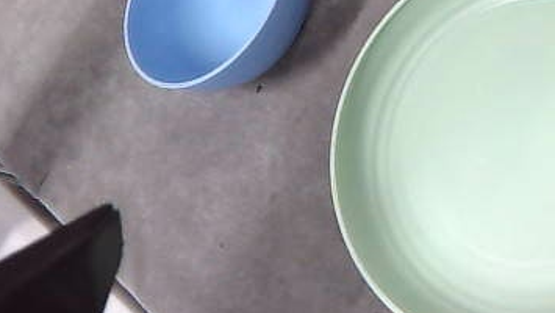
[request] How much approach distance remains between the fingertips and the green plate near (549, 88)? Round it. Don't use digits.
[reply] Twenty-two centimetres
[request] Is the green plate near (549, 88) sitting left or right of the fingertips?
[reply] Right
